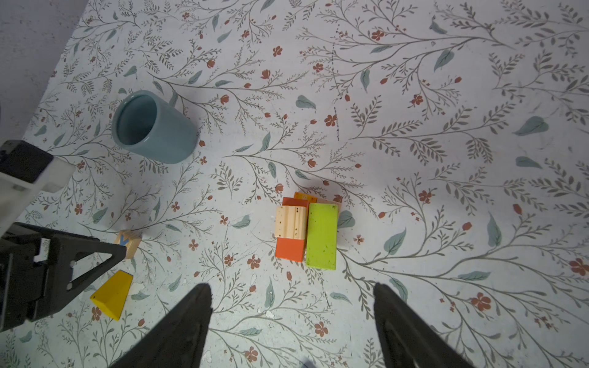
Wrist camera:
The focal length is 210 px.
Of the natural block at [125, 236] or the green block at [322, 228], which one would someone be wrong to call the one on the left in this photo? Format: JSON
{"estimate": "the green block"}

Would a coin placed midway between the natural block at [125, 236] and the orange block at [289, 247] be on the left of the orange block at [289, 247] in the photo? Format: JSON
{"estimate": "yes"}

